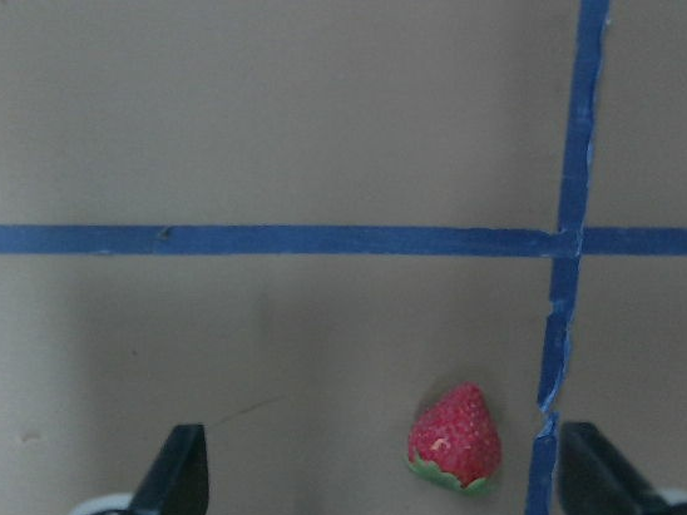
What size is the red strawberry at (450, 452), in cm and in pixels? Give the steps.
True size ≈ 3.1 cm
Endpoints: (426, 478), (489, 414)
Apparent size = √((489 - 426)² + (478 - 414)²) = 90 px
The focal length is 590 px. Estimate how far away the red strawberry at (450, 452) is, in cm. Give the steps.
Distance from the camera = focal length · true size / apparent size = 590 · 3.1 / 90 = 20.3 cm
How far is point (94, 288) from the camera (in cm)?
19.9
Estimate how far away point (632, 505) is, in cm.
10.7
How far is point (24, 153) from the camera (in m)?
0.189
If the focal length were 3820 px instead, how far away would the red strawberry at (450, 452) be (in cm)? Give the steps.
Distance from the camera = focal length · true size / apparent size = 3820 · 3.1 / 90 = 131.6 cm
